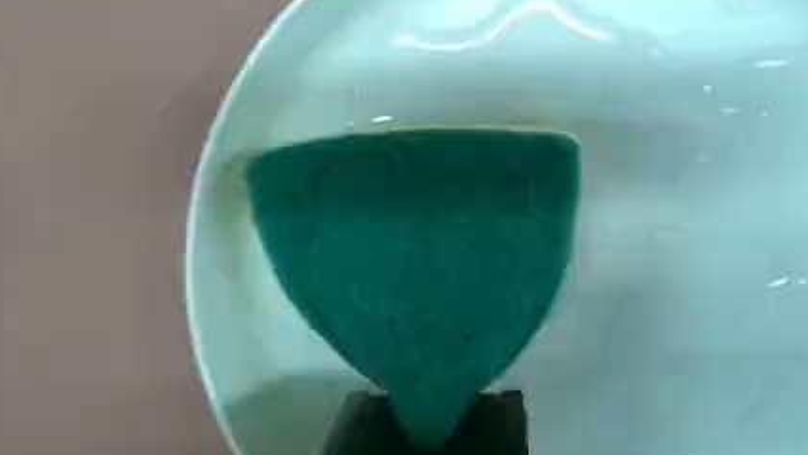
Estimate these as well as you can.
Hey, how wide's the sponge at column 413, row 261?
5.0 centimetres.
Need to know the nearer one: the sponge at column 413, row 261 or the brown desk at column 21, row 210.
The sponge.
